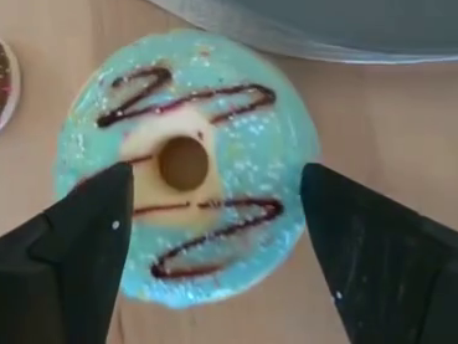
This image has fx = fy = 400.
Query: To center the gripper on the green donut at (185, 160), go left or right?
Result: Left!
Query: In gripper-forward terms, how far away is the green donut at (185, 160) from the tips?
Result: Still 9 mm.
